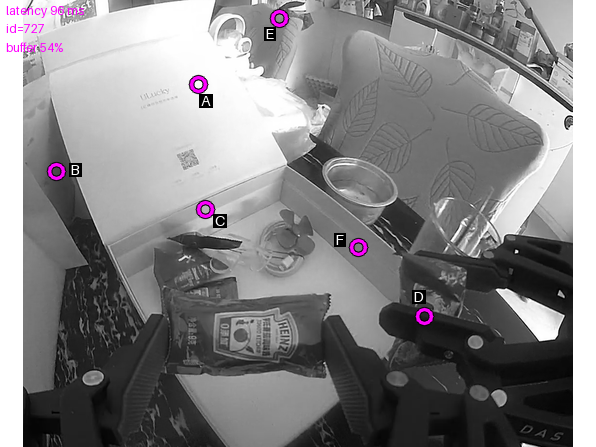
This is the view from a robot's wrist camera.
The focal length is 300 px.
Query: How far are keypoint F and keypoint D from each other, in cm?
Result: 20.3 cm.
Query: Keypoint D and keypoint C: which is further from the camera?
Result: Keypoint C.
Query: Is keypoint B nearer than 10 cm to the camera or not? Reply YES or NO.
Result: NO.
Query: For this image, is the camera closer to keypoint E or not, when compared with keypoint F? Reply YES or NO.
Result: NO.
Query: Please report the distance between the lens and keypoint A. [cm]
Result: 31.3 cm.
